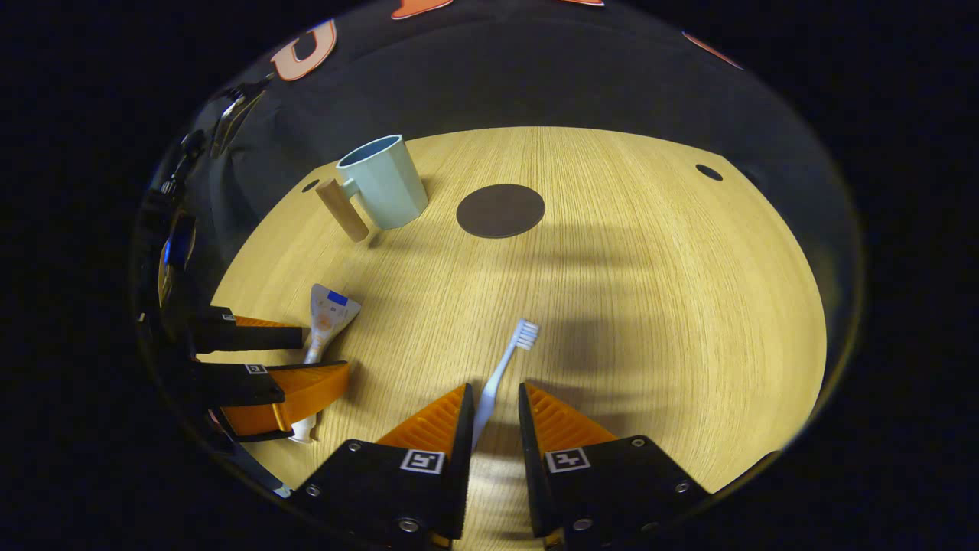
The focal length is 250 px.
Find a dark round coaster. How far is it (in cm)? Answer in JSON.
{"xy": [501, 209], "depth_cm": 25.2}
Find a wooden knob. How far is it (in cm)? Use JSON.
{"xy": [327, 190], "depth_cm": 16.6}
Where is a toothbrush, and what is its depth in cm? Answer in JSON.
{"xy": [525, 334], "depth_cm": 17.0}
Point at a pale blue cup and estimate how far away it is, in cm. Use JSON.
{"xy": [378, 171], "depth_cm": 19.7}
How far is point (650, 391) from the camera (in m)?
0.129
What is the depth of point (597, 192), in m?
0.248
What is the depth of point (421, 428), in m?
0.094
